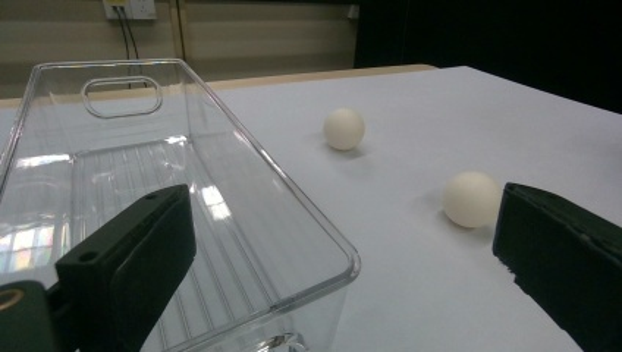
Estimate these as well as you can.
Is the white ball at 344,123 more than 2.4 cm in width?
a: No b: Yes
b

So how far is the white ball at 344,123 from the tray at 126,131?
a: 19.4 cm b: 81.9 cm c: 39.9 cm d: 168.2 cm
a

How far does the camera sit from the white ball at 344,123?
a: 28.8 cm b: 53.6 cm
a

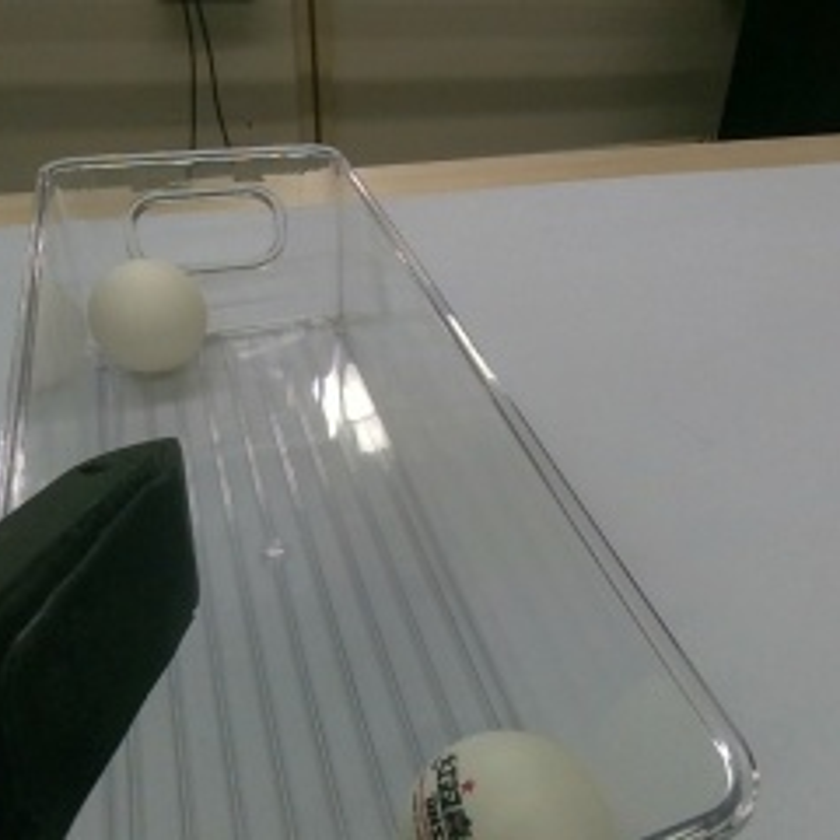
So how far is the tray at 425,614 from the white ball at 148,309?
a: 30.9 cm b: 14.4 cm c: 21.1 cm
b

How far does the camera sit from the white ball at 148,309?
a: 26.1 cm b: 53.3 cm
a

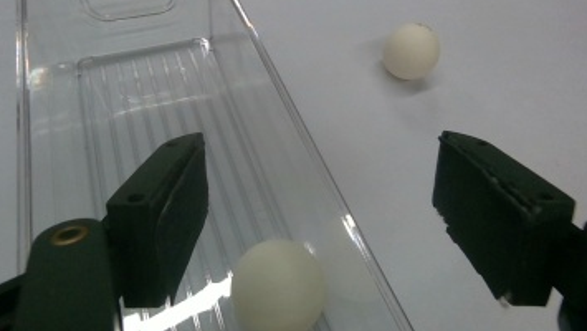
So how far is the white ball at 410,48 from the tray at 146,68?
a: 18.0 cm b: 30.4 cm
a

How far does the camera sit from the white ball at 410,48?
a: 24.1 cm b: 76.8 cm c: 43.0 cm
a

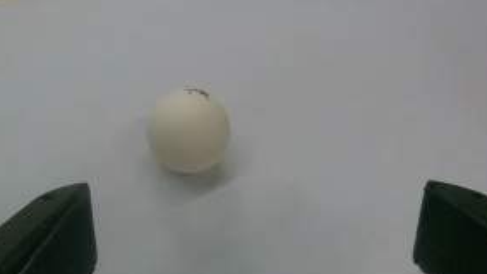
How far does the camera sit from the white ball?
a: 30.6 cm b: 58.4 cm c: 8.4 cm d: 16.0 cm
d

